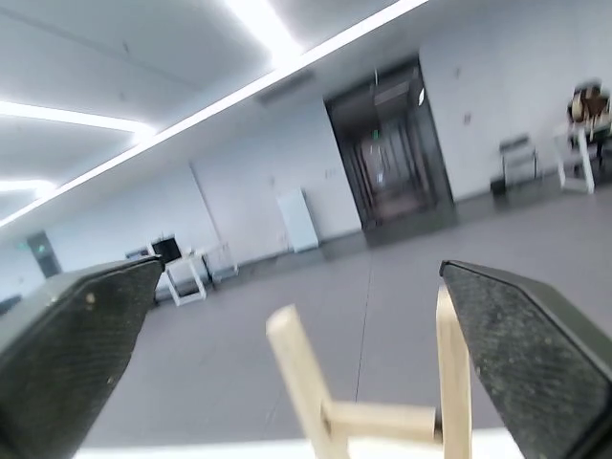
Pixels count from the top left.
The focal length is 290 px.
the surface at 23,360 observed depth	4.9 cm
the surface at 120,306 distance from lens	7.5 cm
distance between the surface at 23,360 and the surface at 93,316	1.7 cm
